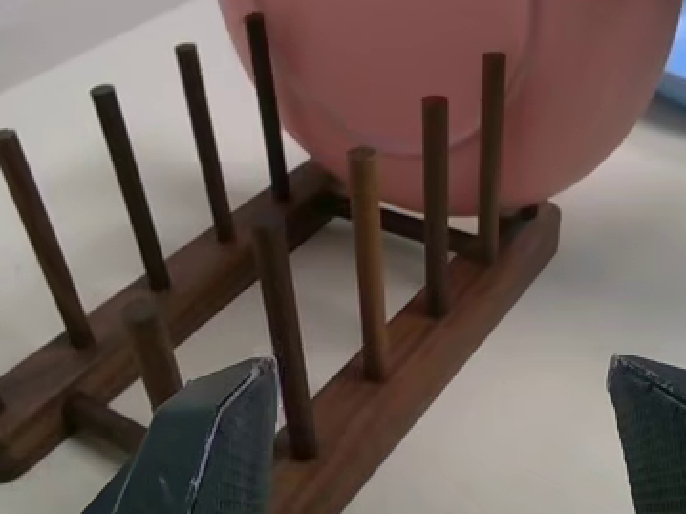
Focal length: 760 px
Input: So how far is the rack at (241, 316) from pixel (42, 406)?
Output: 3.3 in
Input: Say which is nearer to the lens: the rack at (241, 316) or the pink plate at (440, 18).
Output: the pink plate
Input: Which sits further from the lens, pixel (597, 6) or pixel (193, 442)?
Output: pixel (597, 6)
Input: Estimate how far from the lens pixel (42, 406) is.
Output: 9.4 in
